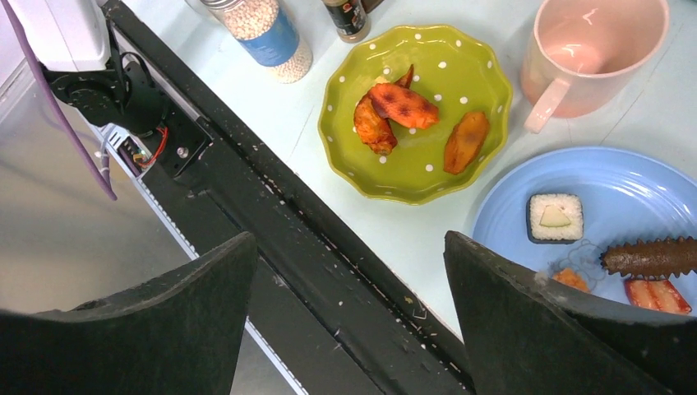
From the camera, how far is the spot at [502, 106] (millimetres)? 338
Which is closer: the spot at [421, 210], the spot at [136, 253]? spot at [421, 210]
What depth does the camera see the spot at [563, 341] at (millimetres)? 66
Could you estimate how far the spot at [653, 231] is from the camera (millimetres)? 294
